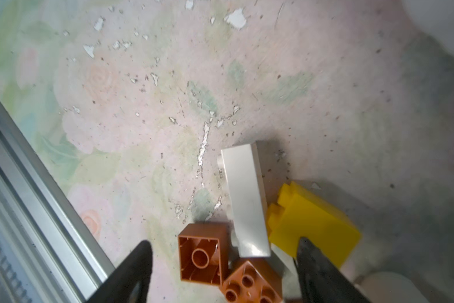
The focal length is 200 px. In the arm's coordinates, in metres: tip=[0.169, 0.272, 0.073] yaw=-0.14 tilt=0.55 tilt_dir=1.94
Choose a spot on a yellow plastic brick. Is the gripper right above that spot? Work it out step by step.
Yellow plastic brick: at (317, 226)
Spot straight below the gripper: (232, 224)
Offset right in the picture ≈ 0.049 m
Offset up in the picture ≈ 0.005 m
Picture right, in the arm's axes = (cos(yaw), sin(yaw)) = (cos(-0.14), sin(-0.14)) = (0.990, -0.140)
Picture up, in the arm's axes = (-sin(yaw), cos(yaw)) = (0.140, 0.990)
Move = offset right * picture right + offset up * picture up = 0.049 * (0.990, -0.140) + 0.005 * (0.140, 0.990) = (0.049, -0.002) m
New position = tip + move = (0.169, 0.272) + (0.049, -0.002) = (0.218, 0.270) m
Length of the move = sqrt(0.049^2 + (-0.002)^2) = 0.049 m
Lined up (within 0.02 m)? 0.049 >= 0.02, so no
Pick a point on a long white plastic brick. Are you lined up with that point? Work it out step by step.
Long white plastic brick: at (248, 201)
Spot straight below the gripper: (232, 224)
Offset right in the picture ≈ 0.010 m
Offset up in the picture ≈ 0.014 m
Picture right, in the arm's axes = (cos(yaw), sin(yaw)) = (cos(-0.14), sin(-0.14)) = (0.990, -0.140)
Picture up, in the arm's axes = (-sin(yaw), cos(yaw)) = (0.140, 0.990)
Move = offset right * picture right + offset up * picture up = 0.010 * (0.990, -0.140) + 0.014 * (0.140, 0.990) = (0.012, 0.012) m
New position = tip + move = (0.169, 0.272) + (0.012, 0.012) = (0.181, 0.284) m
Length of the move = sqrt(0.012^2 + 0.012^2) = 0.017 m
Lined up (within 0.02 m)? 0.017 < 0.02, so yes
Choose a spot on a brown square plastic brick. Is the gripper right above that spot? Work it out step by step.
Brown square plastic brick: at (202, 257)
Spot straight below the gripper: (232, 224)
Offset right in the picture ≈ -0.025 m
Offset up in the picture ≈ -0.031 m
Picture right, in the arm's axes = (cos(yaw), sin(yaw)) = (cos(-0.14), sin(-0.14)) = (0.990, -0.140)
Picture up, in the arm's axes = (-sin(yaw), cos(yaw)) = (0.140, 0.990)
Move = offset right * picture right + offset up * picture up = -0.025 * (0.990, -0.140) + (-0.031) * (0.140, 0.990) = (-0.029, -0.027) m
New position = tip + move = (0.169, 0.272) + (-0.029, -0.027) = (0.140, 0.245) m
Length of the move = sqrt((-0.029)^2 + (-0.027)^2) = 0.040 m
Lined up (within 0.02 m)? 0.040 >= 0.02, so no
